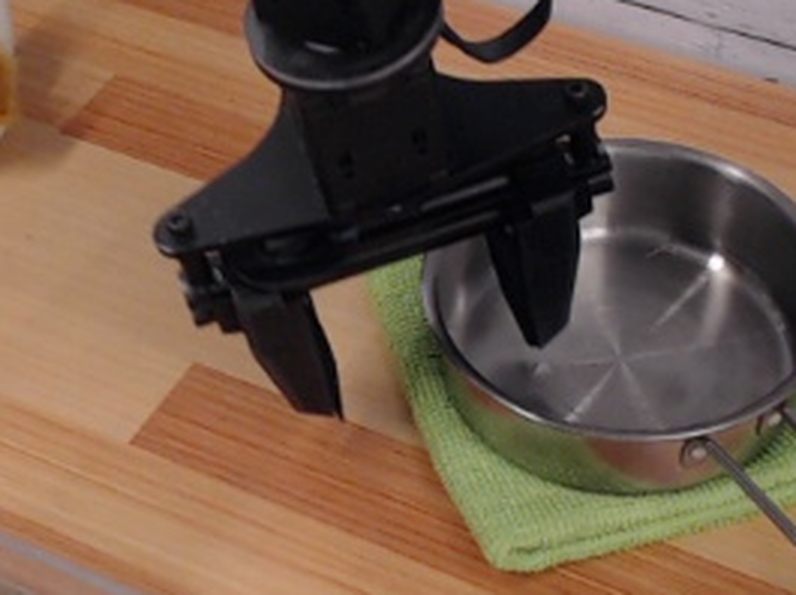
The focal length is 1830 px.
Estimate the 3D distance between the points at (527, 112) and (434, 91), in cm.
3.5
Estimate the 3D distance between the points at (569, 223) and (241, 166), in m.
0.074
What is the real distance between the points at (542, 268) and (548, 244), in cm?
0.8
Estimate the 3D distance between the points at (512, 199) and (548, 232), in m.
0.011
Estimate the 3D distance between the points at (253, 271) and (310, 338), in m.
0.021
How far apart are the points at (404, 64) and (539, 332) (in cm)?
10.6
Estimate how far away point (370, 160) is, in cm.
38.2
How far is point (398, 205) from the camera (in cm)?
39.0
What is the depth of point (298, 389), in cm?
42.5
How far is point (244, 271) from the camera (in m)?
0.403
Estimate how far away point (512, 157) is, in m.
0.398
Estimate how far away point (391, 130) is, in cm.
37.7
